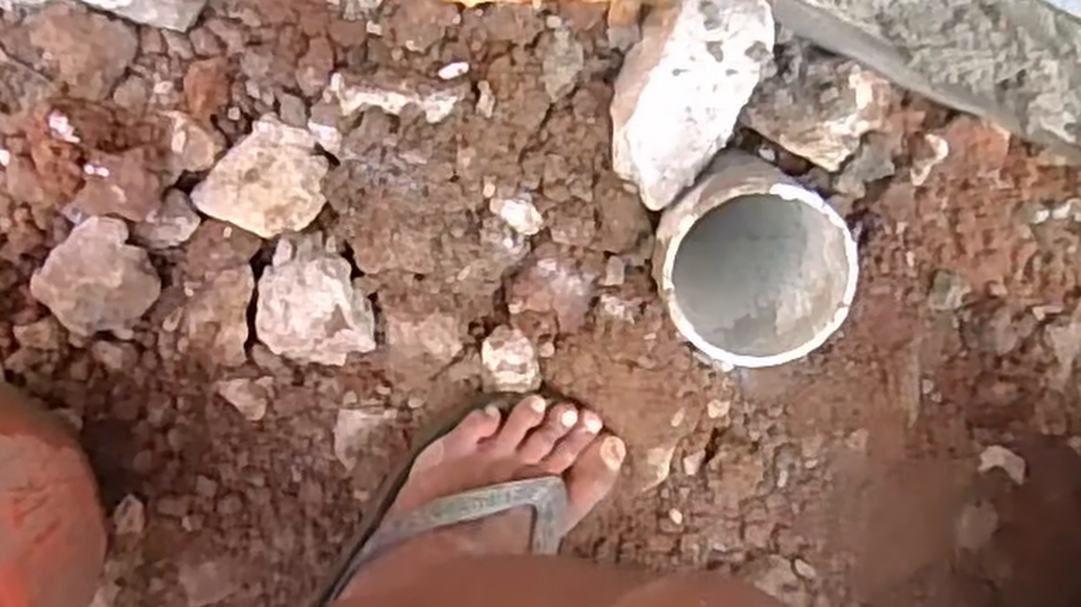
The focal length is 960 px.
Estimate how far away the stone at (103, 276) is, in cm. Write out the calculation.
Edges: (44, 306), (125, 225)
Physical size ~ 7.0 cm
Size in pixels = sqrt((125 - 44)**2 + (306 - 225)**2) = 115 px
Depth = focal length * physical size / size in pixels = 960 * 7.0 / 115 = 58.4 cm
